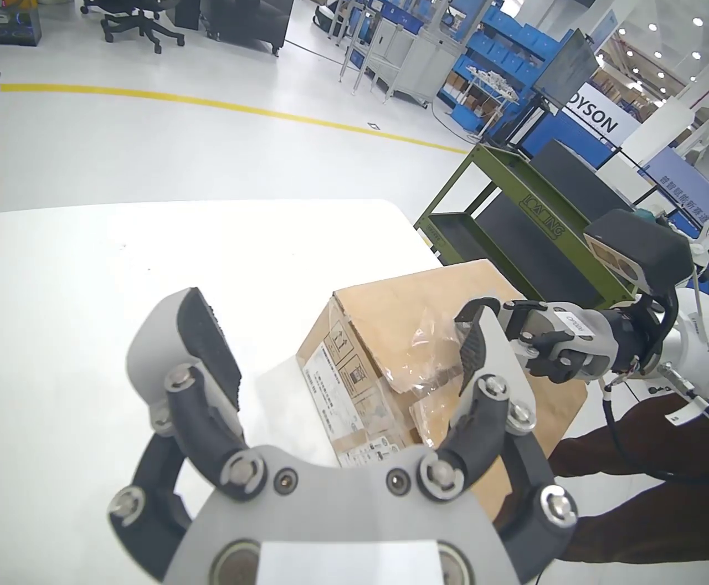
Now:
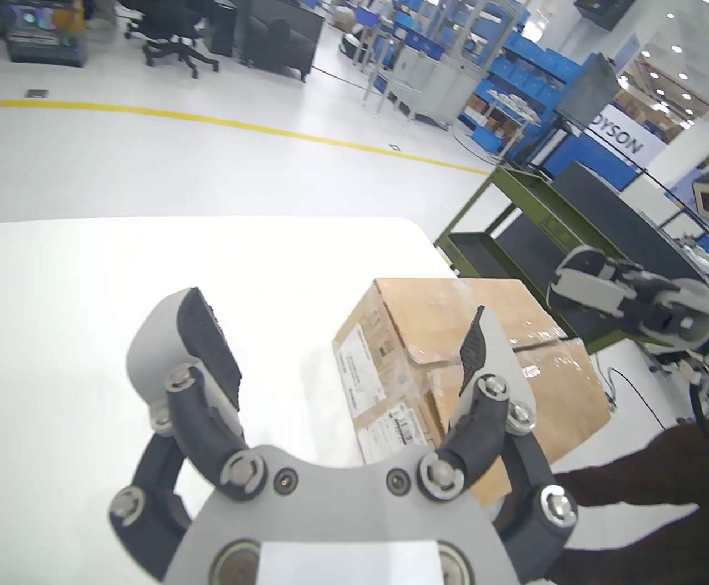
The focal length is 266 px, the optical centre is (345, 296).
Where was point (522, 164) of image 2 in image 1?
[500, 143]
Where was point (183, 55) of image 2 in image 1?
[145, 29]
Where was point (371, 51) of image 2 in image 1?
[347, 24]
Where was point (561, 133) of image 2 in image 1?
[539, 111]
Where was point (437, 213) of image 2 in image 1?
[417, 193]
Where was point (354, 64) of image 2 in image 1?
[329, 38]
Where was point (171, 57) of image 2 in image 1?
[132, 32]
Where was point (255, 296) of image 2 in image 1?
[225, 287]
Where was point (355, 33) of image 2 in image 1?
[330, 5]
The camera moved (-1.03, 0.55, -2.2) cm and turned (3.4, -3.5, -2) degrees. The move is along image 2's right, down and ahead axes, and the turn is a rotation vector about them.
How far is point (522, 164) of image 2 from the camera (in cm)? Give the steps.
Same point in image 1: (500, 143)
Lens distortion: too large to triangulate
Depth by eye ≈ 458.6 cm
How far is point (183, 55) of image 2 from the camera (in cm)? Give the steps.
Same point in image 1: (145, 29)
Lens distortion: too large to triangulate
Depth by eye ≈ 216.4 cm
